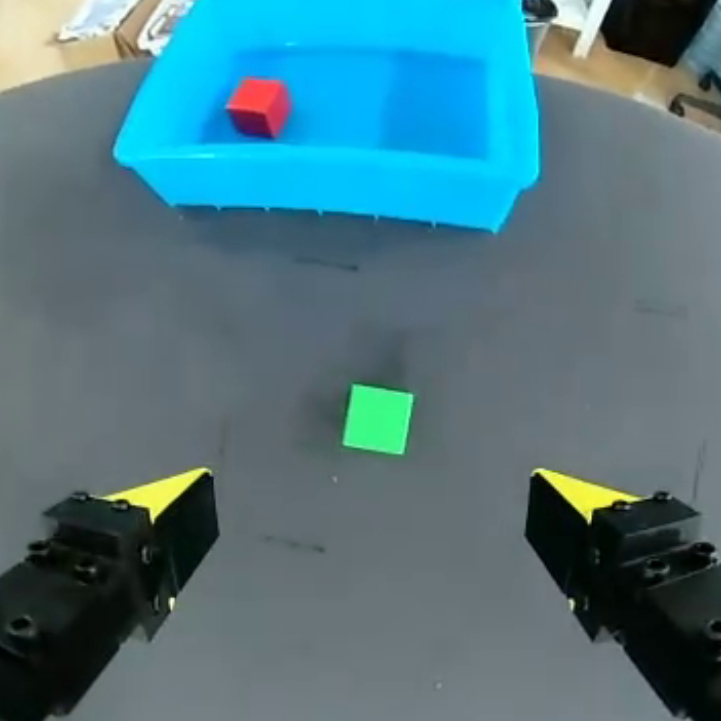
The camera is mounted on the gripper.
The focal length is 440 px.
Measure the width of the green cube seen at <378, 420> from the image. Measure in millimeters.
Close to 30 millimeters.
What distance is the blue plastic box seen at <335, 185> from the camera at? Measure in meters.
It's 0.219 meters away.
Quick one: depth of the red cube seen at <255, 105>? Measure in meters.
That's 0.239 meters.
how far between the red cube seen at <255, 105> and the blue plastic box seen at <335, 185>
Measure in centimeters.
8.8 centimeters
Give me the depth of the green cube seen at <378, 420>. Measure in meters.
Depth: 0.199 meters.
